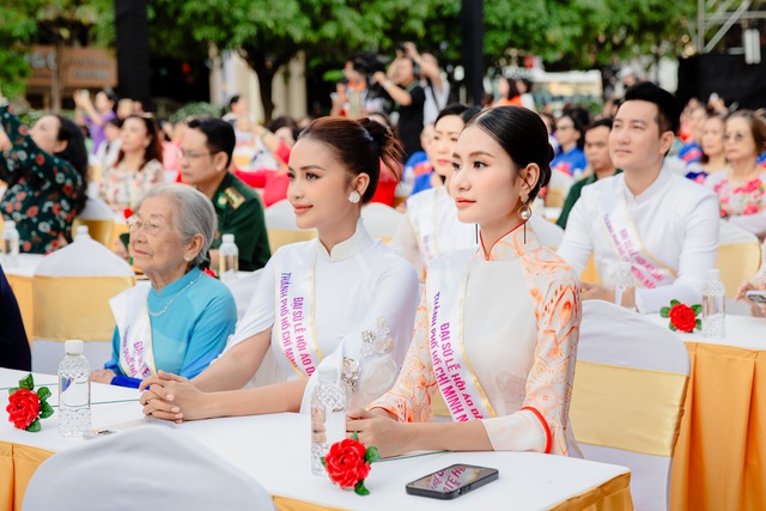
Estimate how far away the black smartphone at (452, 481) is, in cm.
189.7
